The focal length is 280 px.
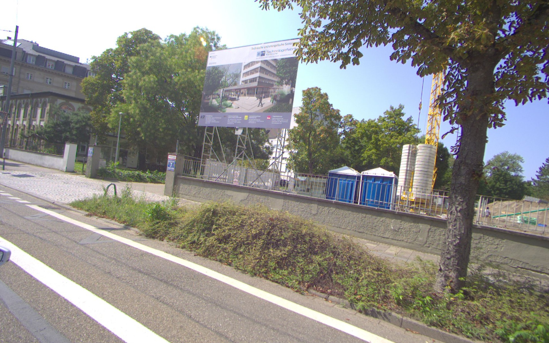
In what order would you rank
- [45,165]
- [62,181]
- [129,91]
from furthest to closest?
[129,91] > [45,165] > [62,181]

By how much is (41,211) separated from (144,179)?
12.2 metres

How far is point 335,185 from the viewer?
10.5 meters

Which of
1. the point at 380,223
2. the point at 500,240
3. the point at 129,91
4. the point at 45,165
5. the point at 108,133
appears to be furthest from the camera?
the point at 108,133

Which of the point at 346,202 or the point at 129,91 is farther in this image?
the point at 129,91

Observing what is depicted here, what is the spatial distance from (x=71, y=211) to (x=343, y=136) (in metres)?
36.5

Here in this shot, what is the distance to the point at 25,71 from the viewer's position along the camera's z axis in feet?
175

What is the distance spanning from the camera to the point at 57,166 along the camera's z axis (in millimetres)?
19453

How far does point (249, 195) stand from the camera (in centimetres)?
1104

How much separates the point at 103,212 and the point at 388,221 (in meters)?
8.21

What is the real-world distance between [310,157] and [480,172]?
35.7m

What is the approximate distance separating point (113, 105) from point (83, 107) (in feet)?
36.3

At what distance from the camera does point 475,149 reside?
162 inches

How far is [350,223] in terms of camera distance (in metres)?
8.98

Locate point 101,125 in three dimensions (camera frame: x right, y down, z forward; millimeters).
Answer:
(-19155, -5727, 31115)

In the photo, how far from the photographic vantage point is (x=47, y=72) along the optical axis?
5493 cm

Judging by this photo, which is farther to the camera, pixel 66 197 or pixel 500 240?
pixel 66 197

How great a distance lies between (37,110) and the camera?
3684 cm

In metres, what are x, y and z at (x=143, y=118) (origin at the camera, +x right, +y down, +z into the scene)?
(-10.88, -4.80, 23.19)

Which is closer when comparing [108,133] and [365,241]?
[365,241]

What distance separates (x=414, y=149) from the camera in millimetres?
27885

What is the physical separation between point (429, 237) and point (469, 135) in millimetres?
4504

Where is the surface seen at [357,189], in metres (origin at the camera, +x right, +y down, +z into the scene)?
(2.99, 0.36, 10.29)
